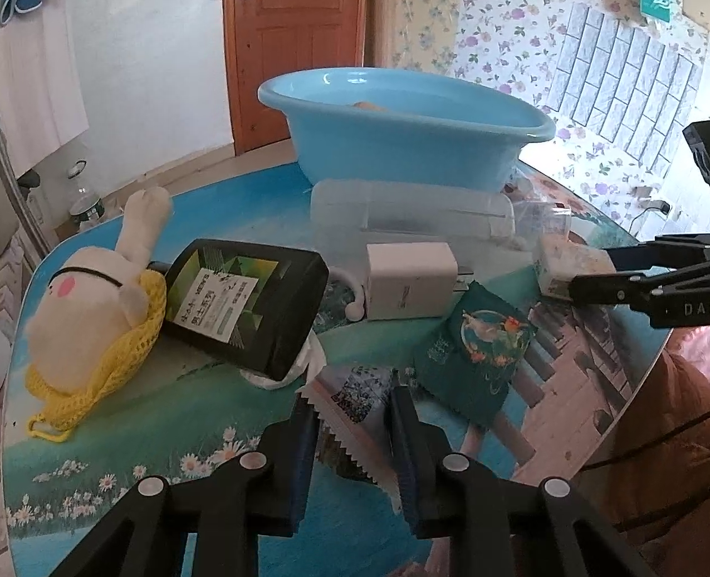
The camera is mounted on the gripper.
Give me the depth of the counter at (171, 430). Answer in m. 0.132 metres
i need the depth for the spot at (440, 108)
Answer in m. 0.343 metres
Please determine whether the spot at (554, 388) is closer to the camera than the spot at (322, 489). (yes/no) no
